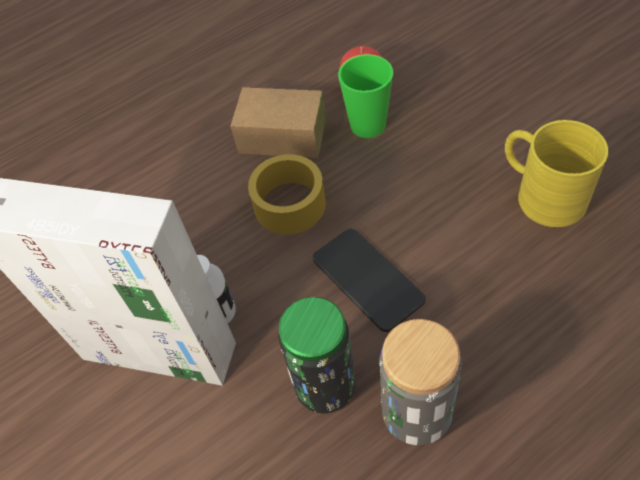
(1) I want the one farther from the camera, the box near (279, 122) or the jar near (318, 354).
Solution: Probably the box.
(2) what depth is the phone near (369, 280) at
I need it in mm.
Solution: The depth is 828 mm.
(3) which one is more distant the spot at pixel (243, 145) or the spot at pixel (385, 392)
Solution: The spot at pixel (243, 145) is further away.
